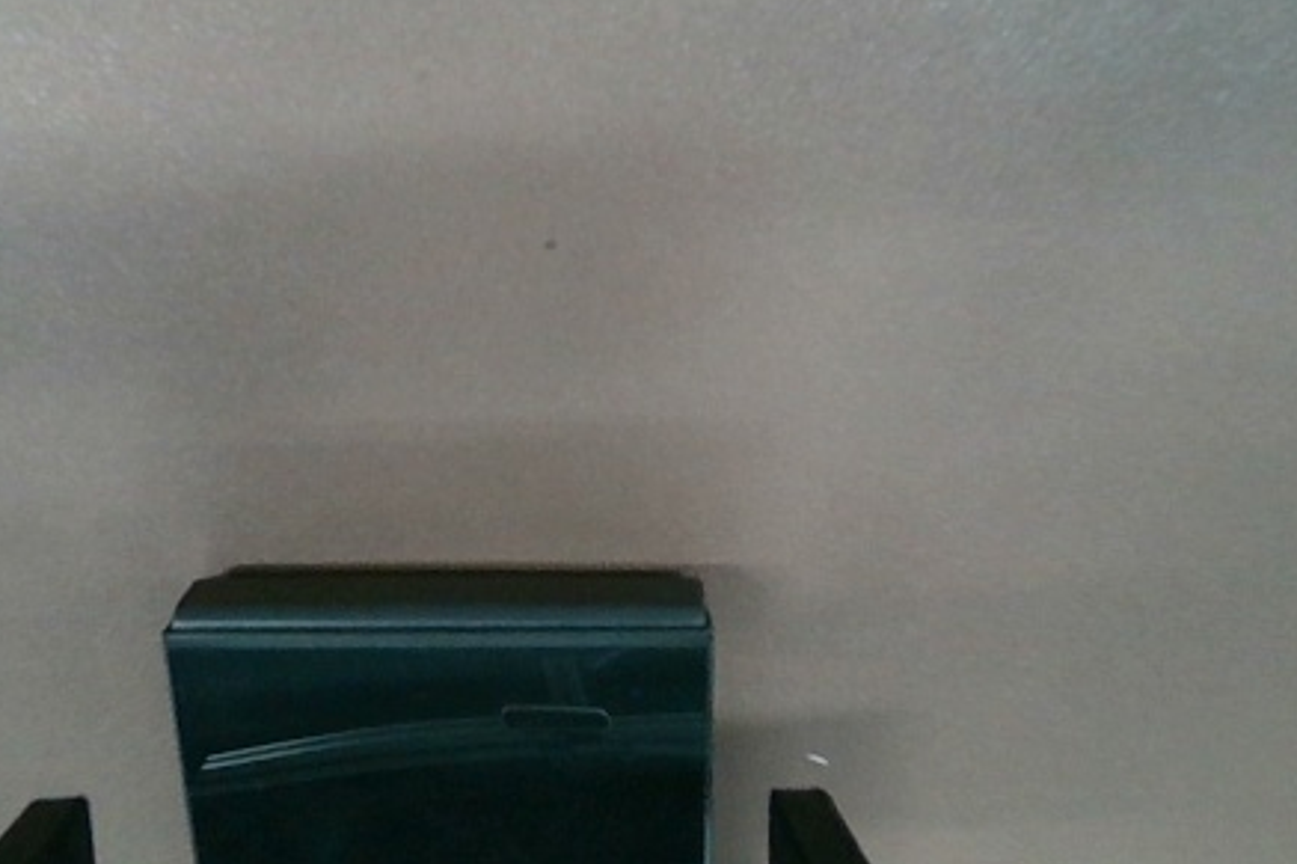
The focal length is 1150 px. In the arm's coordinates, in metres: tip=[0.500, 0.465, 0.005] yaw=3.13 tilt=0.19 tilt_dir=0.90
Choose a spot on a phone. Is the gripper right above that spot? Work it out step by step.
Phone: pixel (443, 838)
Spot straight below the gripper: (432, 814)
Offset right in the picture ≈ 0.003 m
Offset up in the picture ≈ 0.003 m
Picture right, in the arm's axes = (cos(yaw), sin(yaw)) = (cos(3.13), sin(3.13)) = (-1.000, 0.012)
Picture up, in the arm's axes = (-sin(yaw), cos(yaw)) = (-0.012, -1.000)
Move = offset right · picture right + offset up · picture up = 0.003 · (-1.000, 0.012) + 0.003 · (-0.012, -1.000) = (-0.003, -0.003) m
New position = tip + move = (0.500, 0.465) + (-0.003, -0.003) = (0.497, 0.462) m
Length of the move = √((-0.003)² + (-0.003)²) = 0.004 m
Lined up (within 0.02 m)? 0.004 < 0.02, so yes
